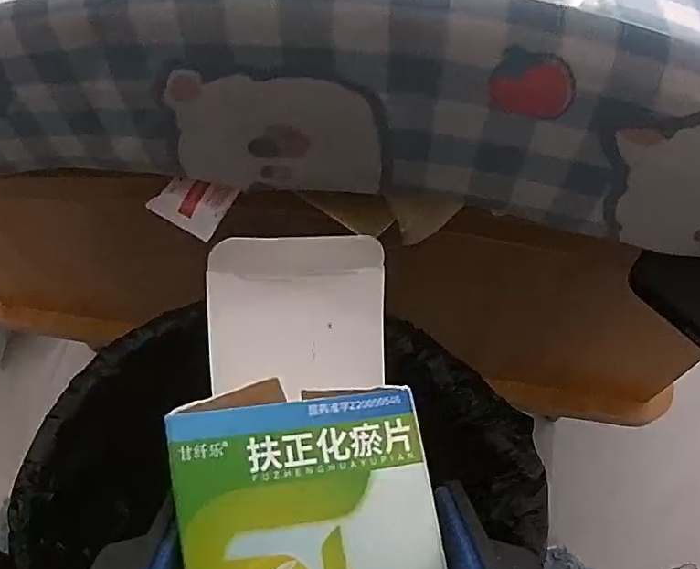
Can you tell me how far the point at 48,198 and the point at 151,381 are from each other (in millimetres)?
126

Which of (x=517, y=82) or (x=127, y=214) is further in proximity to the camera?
(x=127, y=214)

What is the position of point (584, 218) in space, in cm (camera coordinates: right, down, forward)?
(8.4, -2.5, 18.9)

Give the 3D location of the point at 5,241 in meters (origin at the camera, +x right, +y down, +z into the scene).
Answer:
(-0.225, -0.035, 0.321)

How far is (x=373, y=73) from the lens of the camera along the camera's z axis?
15.2 cm

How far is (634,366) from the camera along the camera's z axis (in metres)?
0.328

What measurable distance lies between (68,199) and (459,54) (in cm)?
21.9

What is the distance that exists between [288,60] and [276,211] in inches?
4.27

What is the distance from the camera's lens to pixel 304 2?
13.5 cm

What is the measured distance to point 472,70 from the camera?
0.144 meters

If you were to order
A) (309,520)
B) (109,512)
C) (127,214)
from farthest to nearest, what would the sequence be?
(109,512)
(127,214)
(309,520)

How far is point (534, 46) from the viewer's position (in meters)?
0.133

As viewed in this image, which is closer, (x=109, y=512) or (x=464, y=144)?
(x=464, y=144)

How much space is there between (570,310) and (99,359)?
26.2 cm

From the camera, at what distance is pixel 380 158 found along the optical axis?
0.184 m

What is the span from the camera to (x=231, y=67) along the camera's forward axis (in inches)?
6.16

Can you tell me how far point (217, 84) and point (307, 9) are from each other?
41 millimetres

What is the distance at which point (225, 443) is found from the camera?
0.097m

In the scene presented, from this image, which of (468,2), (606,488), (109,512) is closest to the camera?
(468,2)

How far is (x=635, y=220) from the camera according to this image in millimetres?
183

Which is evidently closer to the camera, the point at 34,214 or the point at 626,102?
the point at 626,102

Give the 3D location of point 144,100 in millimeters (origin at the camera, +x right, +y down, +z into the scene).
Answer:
(-67, -64, 174)
